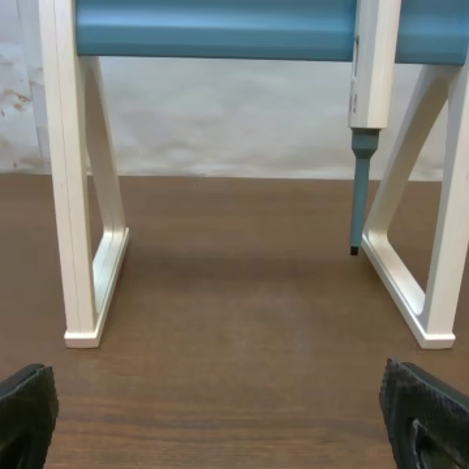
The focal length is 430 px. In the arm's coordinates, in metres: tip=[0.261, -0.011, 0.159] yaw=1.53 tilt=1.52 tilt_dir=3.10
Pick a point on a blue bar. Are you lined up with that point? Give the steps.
Blue bar: pixel (272, 30)
Spot straight below the gripper: below the image
Error right in the image: about 0.028 m
Error up in the image: about 0.239 m
Image right, in the arm's axes = (cos(yaw), sin(yaw)) = (cos(1.53), sin(1.53)) = (0.041, 0.999)
Image up, in the arm's axes = (-sin(yaw), cos(yaw)) = (-0.999, 0.041)
Move = error right * image right + error up * image up = 0.028 * (0.041, 0.999) + 0.239 * (-0.999, 0.041) = (-0.238, 0.038) m
Goal = tip + move = (0.261, -0.011) + (-0.238, 0.038) = (0.023, 0.027) m
Distance to move = sqrt((-0.238)^2 + 0.038^2) = 0.241 m
Lined up (within 0.02 m)? 0.241 >= 0.02, so no
